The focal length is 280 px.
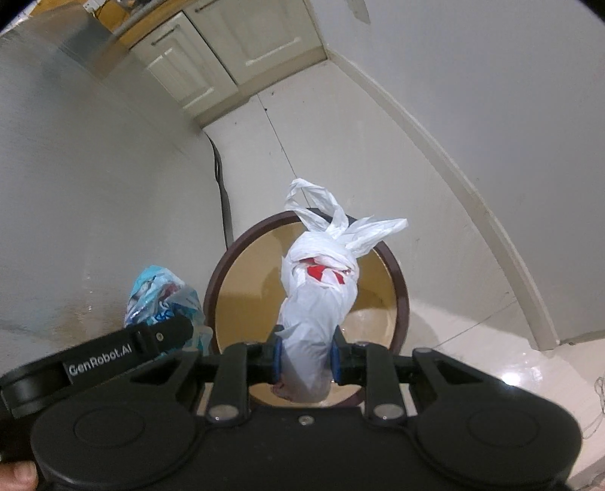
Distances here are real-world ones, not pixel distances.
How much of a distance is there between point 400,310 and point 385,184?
42.6cm

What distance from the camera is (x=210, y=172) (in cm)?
74.1

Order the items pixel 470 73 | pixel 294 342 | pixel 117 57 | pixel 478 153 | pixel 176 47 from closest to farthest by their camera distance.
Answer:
1. pixel 294 342
2. pixel 470 73
3. pixel 478 153
4. pixel 117 57
5. pixel 176 47

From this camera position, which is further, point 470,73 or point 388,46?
point 388,46

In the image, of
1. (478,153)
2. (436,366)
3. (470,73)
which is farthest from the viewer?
(478,153)

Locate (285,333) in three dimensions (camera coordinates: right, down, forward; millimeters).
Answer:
(-10, 31, 119)

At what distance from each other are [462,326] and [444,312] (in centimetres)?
4.5

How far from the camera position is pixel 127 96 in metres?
0.462

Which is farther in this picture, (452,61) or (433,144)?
(433,144)

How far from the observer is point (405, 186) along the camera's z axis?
1.975ft

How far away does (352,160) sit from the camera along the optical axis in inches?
26.42

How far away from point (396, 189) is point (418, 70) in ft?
0.904

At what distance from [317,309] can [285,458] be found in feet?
0.290

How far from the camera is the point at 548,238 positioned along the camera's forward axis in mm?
301

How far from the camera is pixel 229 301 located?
0.375m

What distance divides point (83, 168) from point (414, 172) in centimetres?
66.2

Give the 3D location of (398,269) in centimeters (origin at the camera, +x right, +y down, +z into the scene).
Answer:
(9.4, 0.8, 28.5)

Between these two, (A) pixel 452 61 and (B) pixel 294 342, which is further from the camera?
(A) pixel 452 61

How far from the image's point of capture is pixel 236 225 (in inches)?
28.27

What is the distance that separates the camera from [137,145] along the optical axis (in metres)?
0.457

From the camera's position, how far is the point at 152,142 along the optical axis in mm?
512

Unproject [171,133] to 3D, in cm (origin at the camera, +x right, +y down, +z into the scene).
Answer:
(-35.6, -33.3, 60.9)

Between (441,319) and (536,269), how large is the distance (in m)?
0.208
